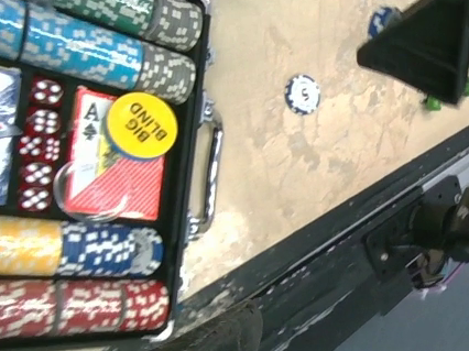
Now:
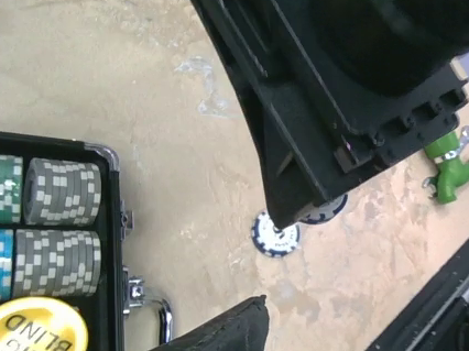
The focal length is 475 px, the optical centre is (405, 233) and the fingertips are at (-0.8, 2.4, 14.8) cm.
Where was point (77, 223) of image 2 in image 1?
[177, 48]
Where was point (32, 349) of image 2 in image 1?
[144, 129]
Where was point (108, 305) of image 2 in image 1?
[192, 114]
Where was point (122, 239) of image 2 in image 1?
[205, 69]
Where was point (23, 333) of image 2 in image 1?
[140, 117]
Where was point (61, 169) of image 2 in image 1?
[177, 5]
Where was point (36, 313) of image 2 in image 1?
[149, 105]
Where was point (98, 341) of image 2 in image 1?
[182, 137]
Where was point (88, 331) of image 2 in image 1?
[178, 128]
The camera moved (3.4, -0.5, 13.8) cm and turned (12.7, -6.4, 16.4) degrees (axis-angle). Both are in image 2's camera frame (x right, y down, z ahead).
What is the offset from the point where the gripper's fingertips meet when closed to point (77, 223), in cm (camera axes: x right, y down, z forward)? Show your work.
Match in image 1: (177, 48)
Lens distortion: small
Without the rotation = (177, 48) rotated by (-12.7, 6.4, -16.4) degrees = (223, 223)
Shift in x = 223 - 77 = 146 px
Pixels from centre = 223 - 405 = -182 px
Depth = (focal length * move right - pixels from centre * move ahead) / shift = (475 * 3.4 - (-182) * 13.8) / 146 = (1615 - (-2511.6)) / 146 = 4126.6 / 146 = 28.3 cm
Right of the camera ~ -19.8 cm
Down from the camera ~ -0.6 cm
Offset = (right, down, depth) - fingertips = (-19.8, -0.6, 28.3) - (-0.8, 2.4, 14.8) = (-19.0, -3.0, 13.5) cm
Is that point where the fingertips would close? no
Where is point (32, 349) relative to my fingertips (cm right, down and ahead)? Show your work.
Match in image 1: (144, 129)
Lens distortion: small
Without the rotation = (144, 129) rotated by (-12.7, 6.4, -16.4) degrees = (208, 303)
Shift in x = 208 - 32 = 176 px
Pixels from centre = 208 - 405 = -197 px
Depth = (focal length * move right - pixels from centre * move ahead) / shift = (475 * 3.4 - (-197) * 13.8) / 176 = (1615 - (-2718.6)) / 176 = 4333.6 / 176 = 24.6 cm
Right of the camera ~ -19.6 cm
Down from the camera ~ 6.1 cm
Offset = (right, down, depth) - fingertips = (-19.6, 6.1, 24.6) - (-0.8, 2.4, 14.8) = (-18.8, 3.7, 9.8) cm
Is that point where the fingertips would close? no
